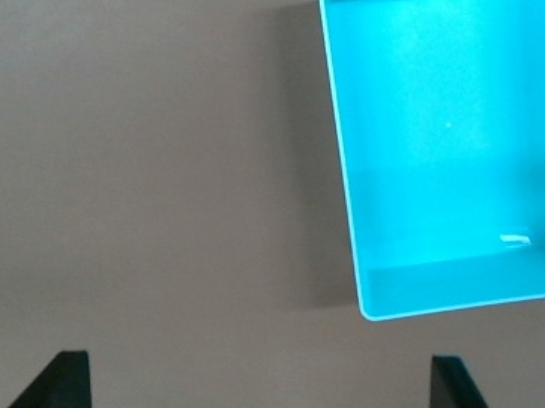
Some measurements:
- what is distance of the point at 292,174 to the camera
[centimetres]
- Depth: 63.2 cm.
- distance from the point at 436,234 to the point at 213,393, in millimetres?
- Straight line: 319 mm.
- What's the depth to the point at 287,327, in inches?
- It's roughly 26.7 in from the lens.
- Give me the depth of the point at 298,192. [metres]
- About 0.637 m from the camera.
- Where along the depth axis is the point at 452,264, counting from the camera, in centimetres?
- It's 63.3 cm away.
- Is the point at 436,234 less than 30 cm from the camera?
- no
